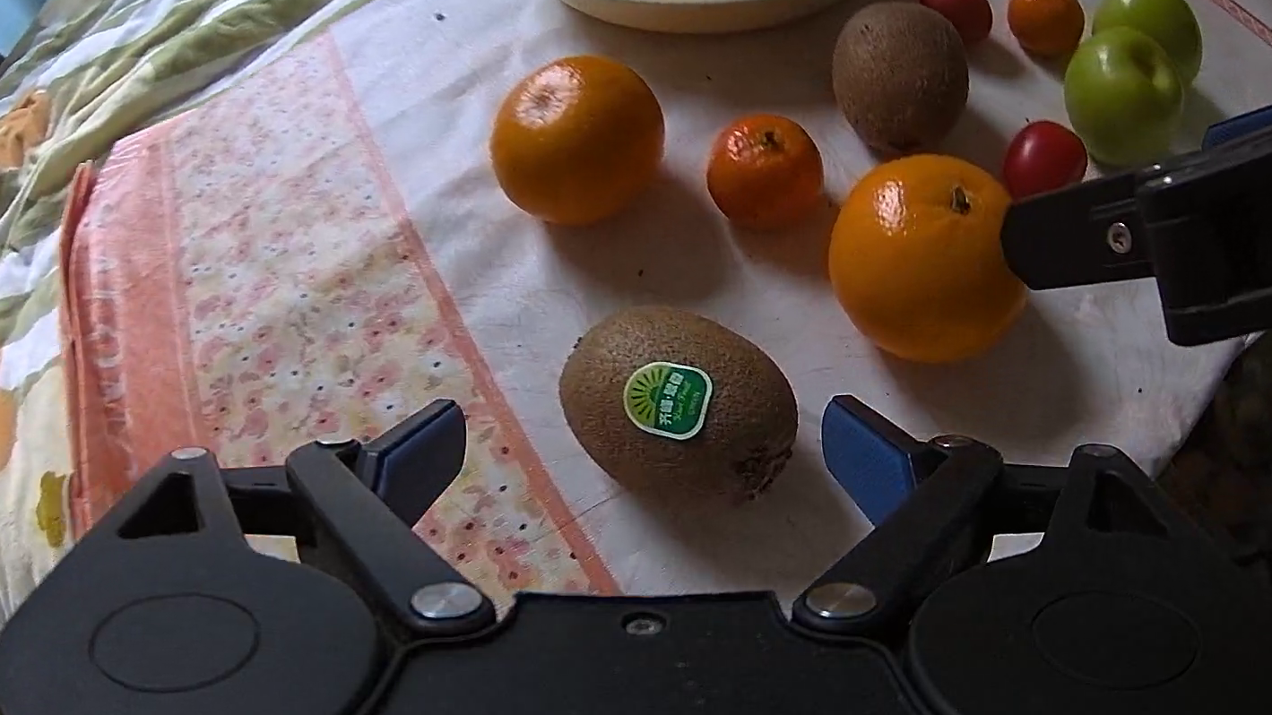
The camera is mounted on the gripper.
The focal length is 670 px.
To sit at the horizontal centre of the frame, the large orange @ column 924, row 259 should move left.
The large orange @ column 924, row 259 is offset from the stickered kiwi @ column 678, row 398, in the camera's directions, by 0.06 m to the right, 0.03 m up and 0.01 m forward.
